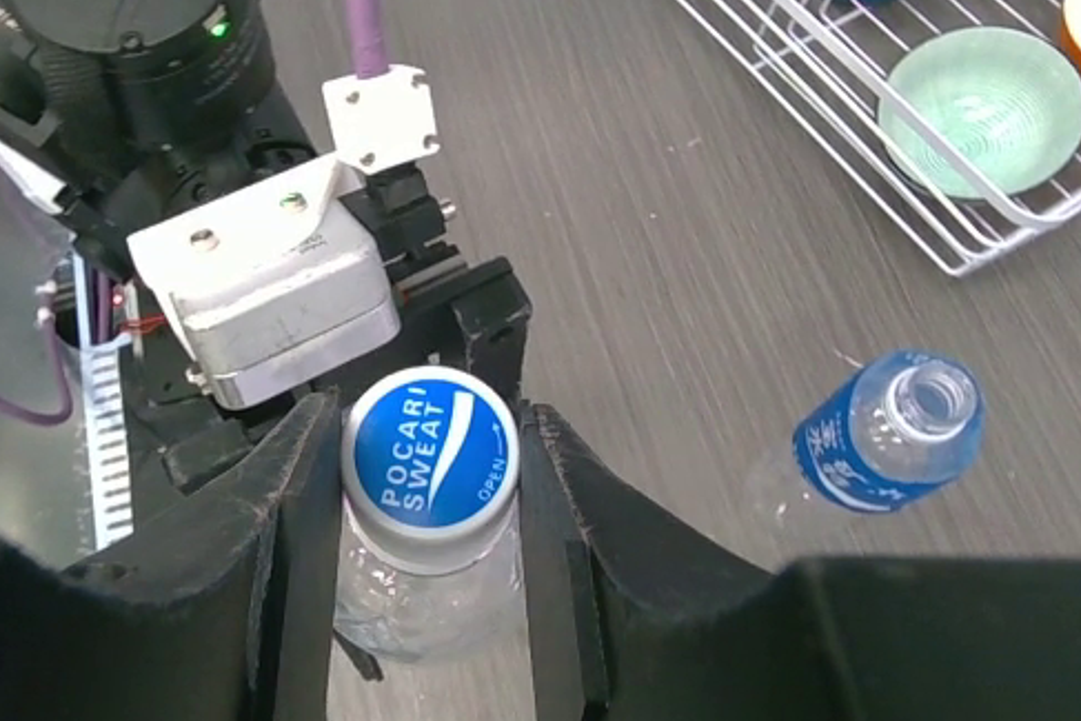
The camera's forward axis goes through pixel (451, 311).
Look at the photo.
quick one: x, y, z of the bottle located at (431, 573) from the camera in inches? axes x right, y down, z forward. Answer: (-0.1, 1.6, 5.2)
